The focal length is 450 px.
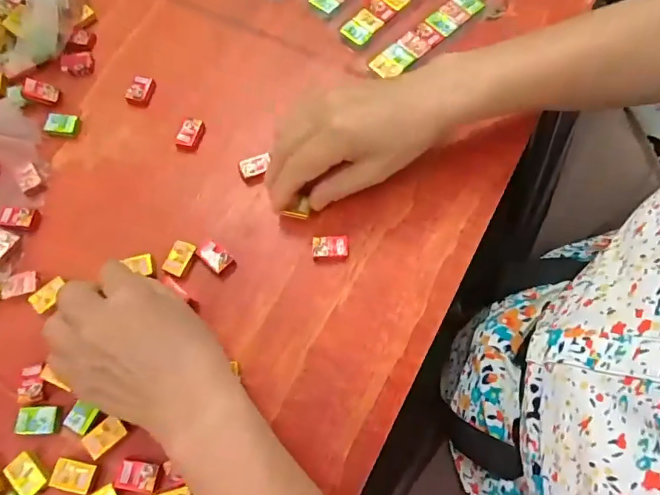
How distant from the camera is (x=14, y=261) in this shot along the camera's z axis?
1.096ft

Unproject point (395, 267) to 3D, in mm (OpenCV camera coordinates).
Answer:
(48, 15, 333)

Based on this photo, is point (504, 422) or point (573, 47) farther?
point (504, 422)

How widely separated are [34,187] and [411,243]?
0.295 meters

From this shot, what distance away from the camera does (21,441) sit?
11.73 inches

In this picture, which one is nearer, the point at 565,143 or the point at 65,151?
the point at 65,151

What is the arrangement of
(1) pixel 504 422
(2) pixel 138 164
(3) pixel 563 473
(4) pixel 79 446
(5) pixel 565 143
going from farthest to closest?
(5) pixel 565 143 > (2) pixel 138 164 > (1) pixel 504 422 > (4) pixel 79 446 > (3) pixel 563 473

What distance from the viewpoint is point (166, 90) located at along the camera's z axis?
1.278 feet

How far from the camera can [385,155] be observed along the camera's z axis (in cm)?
29.3

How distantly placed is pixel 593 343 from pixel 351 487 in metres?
0.163

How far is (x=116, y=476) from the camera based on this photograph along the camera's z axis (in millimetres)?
286

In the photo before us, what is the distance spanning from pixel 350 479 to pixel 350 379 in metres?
0.060

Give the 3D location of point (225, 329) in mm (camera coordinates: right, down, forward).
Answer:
(-75, 59, 325)

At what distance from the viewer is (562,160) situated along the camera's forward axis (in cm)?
50.1

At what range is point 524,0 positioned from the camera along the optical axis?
40.7cm

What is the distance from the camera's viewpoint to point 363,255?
33.4 cm

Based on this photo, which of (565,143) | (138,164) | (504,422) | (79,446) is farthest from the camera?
(565,143)

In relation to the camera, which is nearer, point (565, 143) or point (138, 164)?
point (138, 164)

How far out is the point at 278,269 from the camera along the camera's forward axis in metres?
0.336

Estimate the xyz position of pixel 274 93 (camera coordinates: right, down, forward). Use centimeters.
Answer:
(-4.8, -13.3, 39.1)

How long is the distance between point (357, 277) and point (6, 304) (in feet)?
0.832

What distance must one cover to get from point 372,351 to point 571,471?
0.437 ft

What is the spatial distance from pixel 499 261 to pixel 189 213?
1.124 feet
